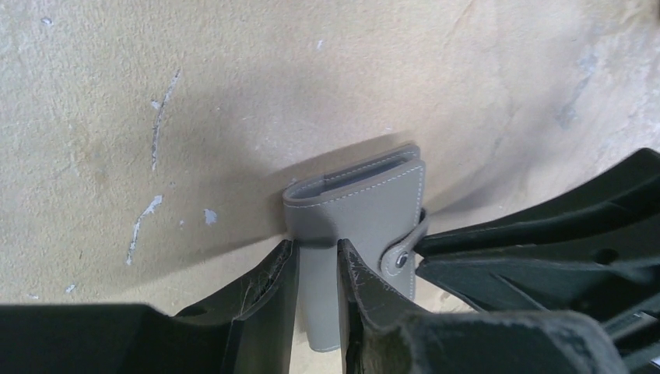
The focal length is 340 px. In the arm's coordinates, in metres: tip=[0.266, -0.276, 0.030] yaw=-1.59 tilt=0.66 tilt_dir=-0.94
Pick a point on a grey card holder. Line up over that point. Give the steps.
Grey card holder: pixel (356, 204)
Going straight down, the gripper lands at: (311, 241)
Error right in the picture ≈ 0.022 m
Error up in the picture ≈ 0.014 m
Picture right, in the arm's axes = (cos(yaw), sin(yaw)) = (cos(-1.59), sin(-1.59)) = (-0.019, -1.000)
Picture up, in the arm's axes = (-sin(yaw), cos(yaw)) = (1.000, -0.019)
Move = error right · picture right + error up · picture up = 0.022 · (-0.019, -1.000) + 0.014 · (1.000, -0.019) = (0.014, -0.022) m
Target = tip + move = (0.266, -0.276) + (0.014, -0.022) = (0.280, -0.298) m
Length of the move = √(0.014² + (-0.022)²) = 0.026 m
Lined up already (within 0.02 m)? 0.026 ≥ 0.02, so no
